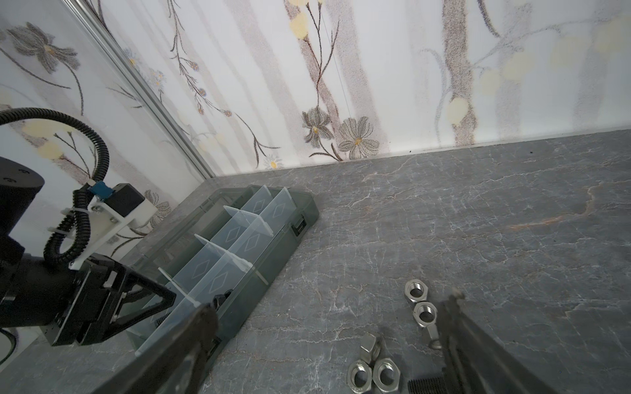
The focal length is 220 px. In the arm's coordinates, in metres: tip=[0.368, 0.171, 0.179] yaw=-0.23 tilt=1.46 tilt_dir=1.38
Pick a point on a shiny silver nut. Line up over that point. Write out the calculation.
Shiny silver nut: at (360, 372)
Where the gripper would land: below the picture
Error right in the picture: about -0.028 m
Error up in the picture: about 0.041 m
Picture right, in the arm's axes = (cos(yaw), sin(yaw)) = (cos(-0.23), sin(-0.23)) = (0.974, -0.228)
Picture up, in the arm's axes = (-sin(yaw), cos(yaw)) = (0.228, 0.974)
Move = error right * picture right + error up * picture up = -0.028 * (0.974, -0.228) + 0.041 * (0.228, 0.974) = (-0.018, 0.046) m
New position = tip + move = (0.368, 0.171) + (-0.018, 0.046) = (0.350, 0.217) m
Distance to move = sqrt((-0.018)^2 + 0.046^2) = 0.049 m
Lined up already (within 0.02 m)? 0.049 >= 0.02, so no
